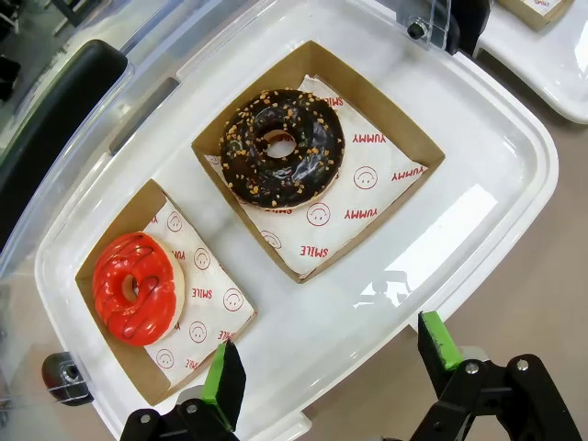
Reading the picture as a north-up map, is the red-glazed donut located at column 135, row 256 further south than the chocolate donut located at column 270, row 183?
yes
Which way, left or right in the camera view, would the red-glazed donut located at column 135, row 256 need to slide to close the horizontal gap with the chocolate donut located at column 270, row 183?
right
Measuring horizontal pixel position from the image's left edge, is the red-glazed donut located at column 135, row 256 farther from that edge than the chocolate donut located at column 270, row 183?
no
